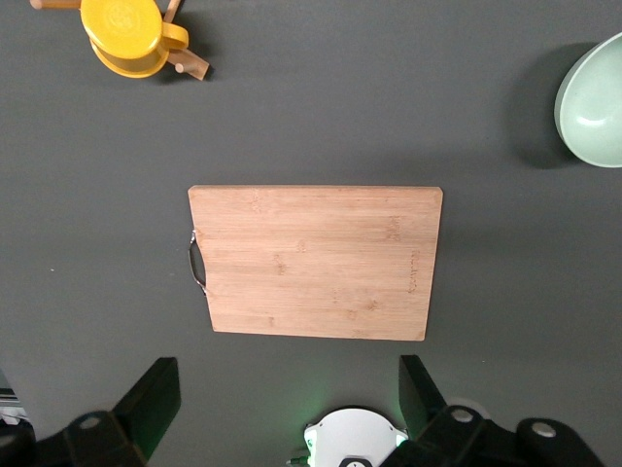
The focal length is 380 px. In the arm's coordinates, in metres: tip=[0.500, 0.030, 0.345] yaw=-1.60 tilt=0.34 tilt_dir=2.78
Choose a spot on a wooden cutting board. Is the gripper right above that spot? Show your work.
Wooden cutting board: pixel (323, 262)
Going straight down, the gripper lands at: (336, 175)
Gap right in the picture ≈ -0.016 m
Gap up in the picture ≈ -0.121 m
Picture right, in the arm's axes = (cos(yaw), sin(yaw)) = (cos(-1.60), sin(-1.60)) = (-0.029, -1.000)
Picture up, in the arm's axes = (-sin(yaw), cos(yaw)) = (1.000, -0.029)
Move = gap right × picture right + gap up × picture up = -0.016 × (-0.029, -1.000) + (-0.121) × (1.000, -0.029) = (-0.121, 0.020) m
New position = tip + move = (0.500, 0.030) + (-0.121, 0.020) = (0.379, 0.050) m
Length of the move = √((-0.121)² + 0.020²) = 0.123 m
Lined up (within 0.02 m)? 0.123 ≥ 0.02, so no
